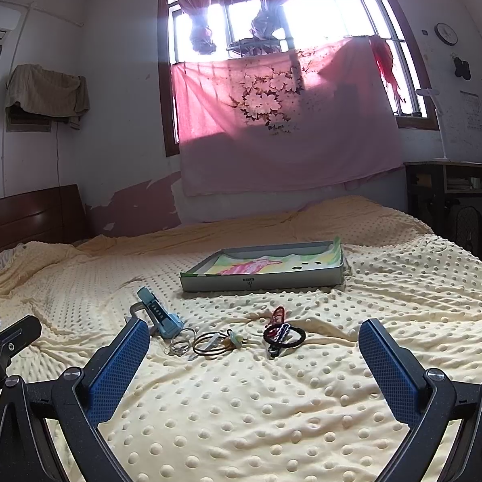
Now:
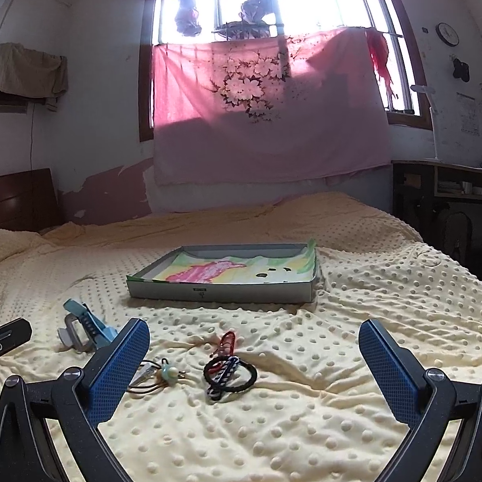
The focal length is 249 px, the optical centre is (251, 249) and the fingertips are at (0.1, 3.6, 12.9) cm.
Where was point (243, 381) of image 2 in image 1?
[295, 339]
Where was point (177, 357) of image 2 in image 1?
[238, 329]
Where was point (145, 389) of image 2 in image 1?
[217, 351]
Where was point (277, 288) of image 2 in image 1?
[313, 274]
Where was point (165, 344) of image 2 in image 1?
[227, 321]
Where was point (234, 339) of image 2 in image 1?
[284, 312]
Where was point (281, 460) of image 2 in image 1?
[332, 388]
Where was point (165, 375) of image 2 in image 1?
[233, 339]
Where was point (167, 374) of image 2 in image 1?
[235, 339]
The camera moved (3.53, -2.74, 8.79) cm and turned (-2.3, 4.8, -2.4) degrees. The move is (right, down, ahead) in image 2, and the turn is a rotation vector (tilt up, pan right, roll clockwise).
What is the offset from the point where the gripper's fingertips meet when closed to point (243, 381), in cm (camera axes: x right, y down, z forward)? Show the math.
In image 1: (295, 339)
Lens distortion: too large to triangulate
Estimated depth ≈ 23.4 cm
Right of the camera ≈ -0.9 cm
Down from the camera ≈ 13.7 cm
Offset = (right, down, depth) - fingertips = (-0.9, 13.7, 23.4) - (0.1, 3.6, 12.9) = (-1.0, 10.1, 10.5) cm
Between the fingers? no
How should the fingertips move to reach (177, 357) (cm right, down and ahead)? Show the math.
In image 1: (238, 329)
Lens distortion: too large to triangulate
Estimated depth ≈ 26.8 cm
Right of the camera ≈ -9.0 cm
Down from the camera ≈ 12.9 cm
Offset = (right, down, depth) - fingertips = (-9.0, 12.9, 26.8) - (0.1, 3.6, 12.9) = (-9.1, 9.3, 13.9) cm
Between the fingers? no
